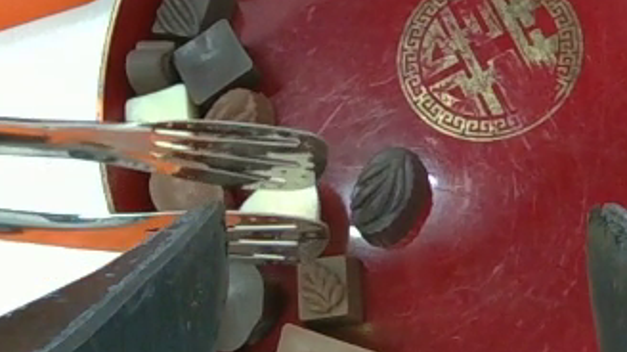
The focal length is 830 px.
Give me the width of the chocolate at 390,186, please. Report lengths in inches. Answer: My estimate is 1.2 inches.
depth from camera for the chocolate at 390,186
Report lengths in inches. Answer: That's 11.4 inches.
